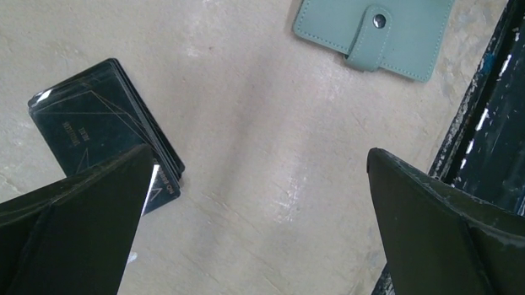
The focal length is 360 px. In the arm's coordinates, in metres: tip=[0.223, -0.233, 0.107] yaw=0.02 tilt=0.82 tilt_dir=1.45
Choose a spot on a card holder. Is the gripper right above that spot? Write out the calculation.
Card holder: pixel (370, 14)
Spot straight below the gripper: (243, 127)
Error right in the image ~ 0.086 m
Error up in the image ~ 0.075 m
Image right, in the arm's axes = (cos(yaw), sin(yaw)) = (cos(0.02), sin(0.02)) = (1.000, 0.020)
Image up, in the arm's axes = (-sin(yaw), cos(yaw)) = (-0.020, 1.000)
Move = error right * image right + error up * image up = 0.086 * (1.000, 0.020) + 0.075 * (-0.020, 1.000) = (0.084, 0.077) m
New position = tip + move = (0.223, -0.233) + (0.084, 0.077) = (0.307, -0.156) m
Length of the move = sqrt(0.084**2 + 0.077**2) = 0.114 m
Lined up (within 0.02 m)? 0.114 >= 0.02, so no
